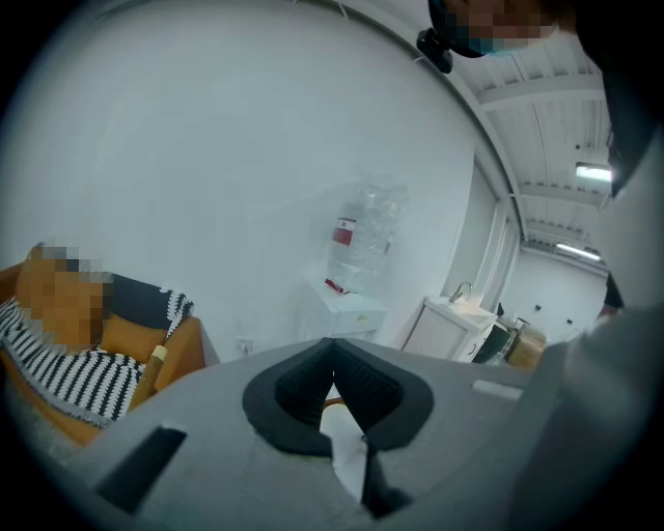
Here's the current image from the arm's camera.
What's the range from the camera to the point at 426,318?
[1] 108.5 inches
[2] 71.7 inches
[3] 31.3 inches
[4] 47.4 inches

4

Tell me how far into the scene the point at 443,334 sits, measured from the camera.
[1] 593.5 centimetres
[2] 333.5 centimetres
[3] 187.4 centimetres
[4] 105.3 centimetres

4

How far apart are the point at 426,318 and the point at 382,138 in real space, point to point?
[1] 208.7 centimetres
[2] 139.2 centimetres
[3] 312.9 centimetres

2

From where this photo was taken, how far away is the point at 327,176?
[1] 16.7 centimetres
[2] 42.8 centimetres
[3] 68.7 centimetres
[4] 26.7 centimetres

3

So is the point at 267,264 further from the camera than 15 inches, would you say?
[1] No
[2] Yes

2

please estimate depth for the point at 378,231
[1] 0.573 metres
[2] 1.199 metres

1

